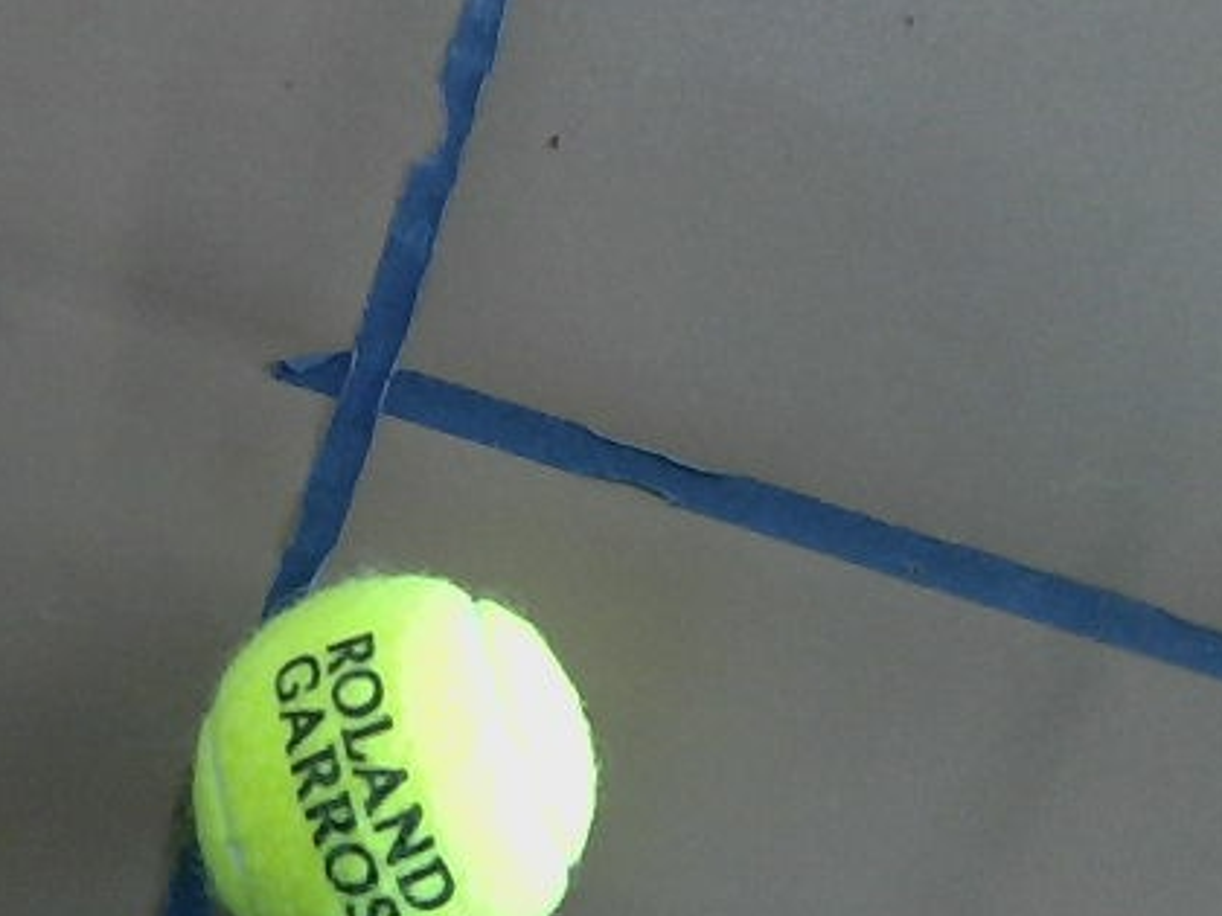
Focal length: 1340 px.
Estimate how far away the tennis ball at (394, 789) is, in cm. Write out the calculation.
Physical size ≈ 6.5 cm
Opposite edges: (209, 707), (571, 868)
Apparent size = √((571 - 209)² + (868 - 707)²) = 396 px
Distance = focal length × physical size / apparent size = 1340 × 6.5 / 396 = 22.0 cm
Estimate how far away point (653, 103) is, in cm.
27.1
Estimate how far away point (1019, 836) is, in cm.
26.3
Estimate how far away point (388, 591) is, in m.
0.23
